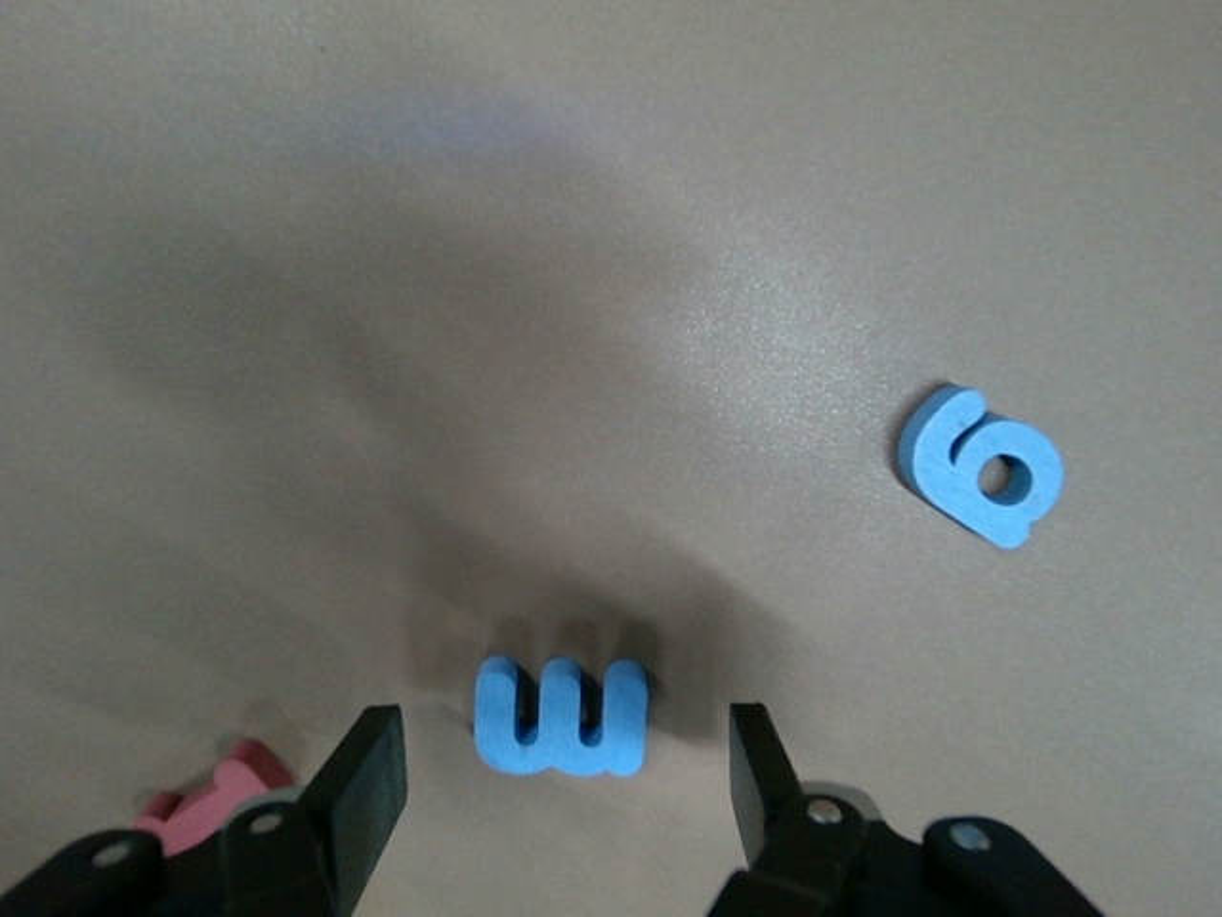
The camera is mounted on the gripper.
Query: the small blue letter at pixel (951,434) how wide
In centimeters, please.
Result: roughly 2 centimeters
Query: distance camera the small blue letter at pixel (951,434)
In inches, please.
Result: roughly 6 inches
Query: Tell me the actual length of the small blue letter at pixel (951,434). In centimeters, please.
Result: roughly 3 centimeters
